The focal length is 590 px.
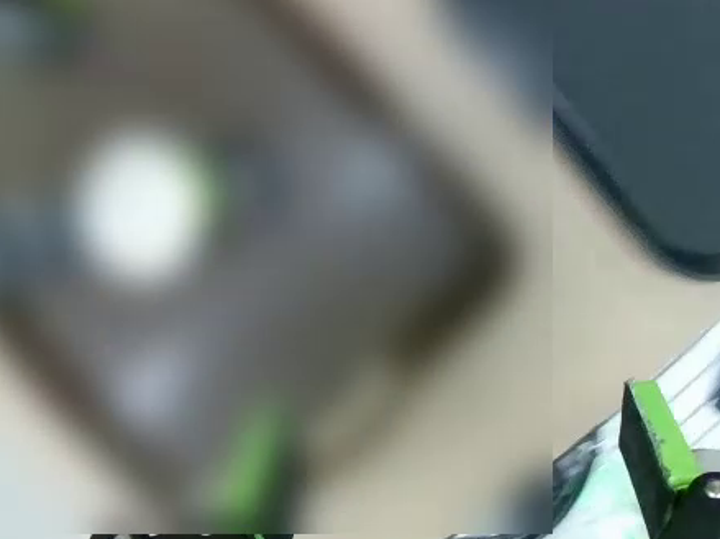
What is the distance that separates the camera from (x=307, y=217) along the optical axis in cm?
32.5

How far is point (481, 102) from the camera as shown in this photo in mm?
301

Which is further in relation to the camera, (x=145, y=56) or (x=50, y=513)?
(x=50, y=513)

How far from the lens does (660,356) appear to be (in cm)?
32.7

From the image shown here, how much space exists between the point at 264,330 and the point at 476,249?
13.0 centimetres

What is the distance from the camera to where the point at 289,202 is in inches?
12.76

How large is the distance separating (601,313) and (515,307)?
0.169 ft

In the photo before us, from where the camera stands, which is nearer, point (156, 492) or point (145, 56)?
point (145, 56)

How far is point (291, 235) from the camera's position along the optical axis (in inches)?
12.93

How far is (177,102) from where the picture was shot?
0.318m

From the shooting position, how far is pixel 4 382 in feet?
1.248

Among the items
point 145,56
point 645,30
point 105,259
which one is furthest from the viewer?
point 105,259

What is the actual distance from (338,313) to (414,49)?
15.1cm

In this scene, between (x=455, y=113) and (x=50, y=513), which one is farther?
(x=50, y=513)

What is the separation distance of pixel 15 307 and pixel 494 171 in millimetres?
323

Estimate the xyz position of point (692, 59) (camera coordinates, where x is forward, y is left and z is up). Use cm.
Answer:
(27.9, -18.4, 11.6)

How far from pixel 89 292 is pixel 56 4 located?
18.2 cm

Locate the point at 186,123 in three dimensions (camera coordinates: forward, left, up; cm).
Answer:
(32.0, 9.9, 8.1)

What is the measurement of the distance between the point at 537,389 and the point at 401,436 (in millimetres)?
87

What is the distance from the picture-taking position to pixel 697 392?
1.575ft

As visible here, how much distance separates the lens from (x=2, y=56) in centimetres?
32.4

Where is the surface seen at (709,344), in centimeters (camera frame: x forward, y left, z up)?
(46.8, -31.2, -7.3)

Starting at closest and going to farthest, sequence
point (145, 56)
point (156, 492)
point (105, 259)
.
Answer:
point (145, 56) → point (105, 259) → point (156, 492)
